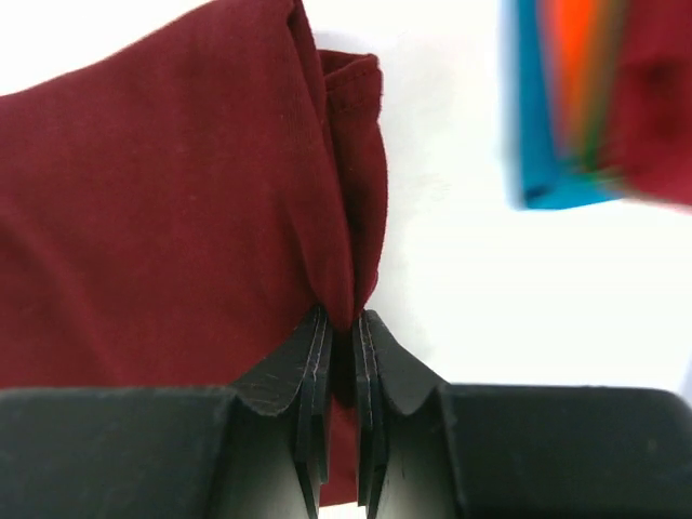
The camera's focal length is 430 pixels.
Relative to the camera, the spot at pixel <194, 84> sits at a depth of 125 mm.
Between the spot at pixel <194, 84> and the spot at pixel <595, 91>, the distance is 179 mm.
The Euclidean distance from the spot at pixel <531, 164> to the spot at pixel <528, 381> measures 152 mm.
